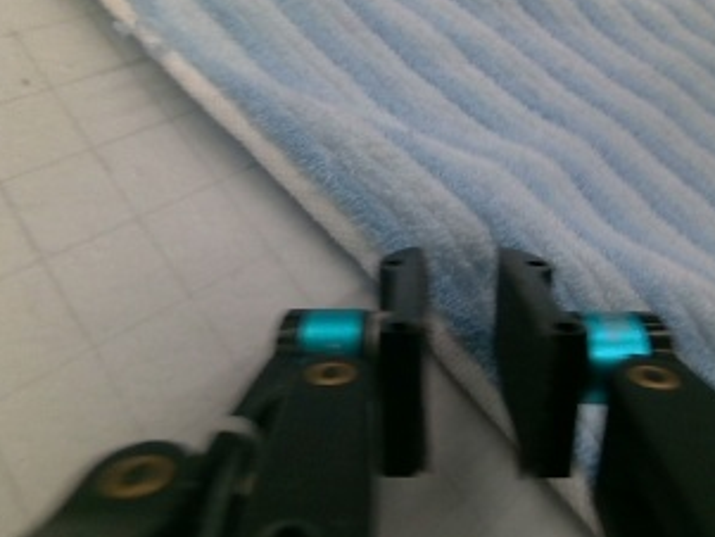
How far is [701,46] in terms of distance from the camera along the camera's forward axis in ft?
0.613

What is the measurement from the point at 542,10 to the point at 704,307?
5.01 inches

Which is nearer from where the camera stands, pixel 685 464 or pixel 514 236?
pixel 685 464

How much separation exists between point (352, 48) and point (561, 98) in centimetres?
6.7

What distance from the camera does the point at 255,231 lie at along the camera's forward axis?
123mm

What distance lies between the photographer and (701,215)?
14.0 centimetres

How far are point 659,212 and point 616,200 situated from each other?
0.013m

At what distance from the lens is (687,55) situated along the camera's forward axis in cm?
18.2

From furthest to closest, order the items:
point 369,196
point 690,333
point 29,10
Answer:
point 29,10 → point 369,196 → point 690,333

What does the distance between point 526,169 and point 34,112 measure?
0.413ft

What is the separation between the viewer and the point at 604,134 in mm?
152

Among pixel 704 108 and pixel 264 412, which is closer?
pixel 264 412

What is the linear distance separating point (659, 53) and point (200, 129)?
163mm

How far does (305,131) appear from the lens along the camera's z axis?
0.134 m

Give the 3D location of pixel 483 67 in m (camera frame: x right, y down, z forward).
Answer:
(0.040, -0.064, 0.159)

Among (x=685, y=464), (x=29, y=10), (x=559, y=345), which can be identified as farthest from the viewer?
(x=29, y=10)

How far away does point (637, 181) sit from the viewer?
144mm

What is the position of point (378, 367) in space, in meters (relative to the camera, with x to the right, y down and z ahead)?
(0.003, 0.014, 0.075)

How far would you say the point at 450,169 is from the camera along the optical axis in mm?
133

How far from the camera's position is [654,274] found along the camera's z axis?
0.111m

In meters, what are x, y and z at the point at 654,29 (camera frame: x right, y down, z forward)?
(0.115, -0.093, 0.188)

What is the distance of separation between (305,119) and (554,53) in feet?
0.308

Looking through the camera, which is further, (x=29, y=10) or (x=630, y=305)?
(x=29, y=10)
